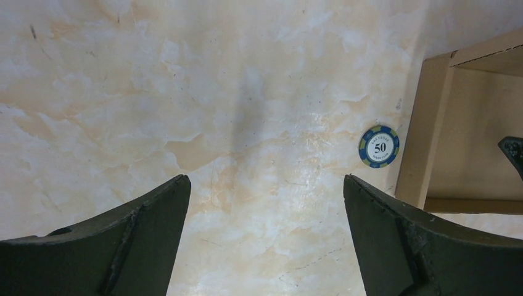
**Question:** Is a small leftward camera yaw a good way to centre the blue-and-white poker chip seen at 380,140?
**Answer:** no

**Question:** Is the blue-and-white poker chip seen at 380,140 most distant from the left or right edge of the photo?
**Answer:** left

